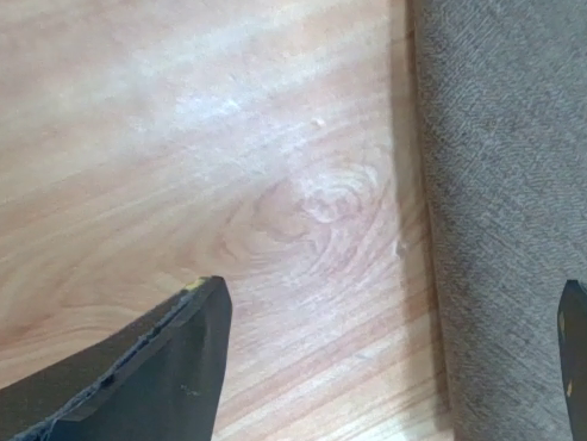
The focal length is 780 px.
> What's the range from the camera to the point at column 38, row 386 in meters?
Around 0.097m.
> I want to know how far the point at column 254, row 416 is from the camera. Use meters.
Around 0.206m.
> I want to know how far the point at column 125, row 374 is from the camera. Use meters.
Around 0.100m.
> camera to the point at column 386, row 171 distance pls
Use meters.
Around 0.211m.
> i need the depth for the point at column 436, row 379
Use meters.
Around 0.228m.
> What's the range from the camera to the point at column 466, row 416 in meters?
Around 0.218m.
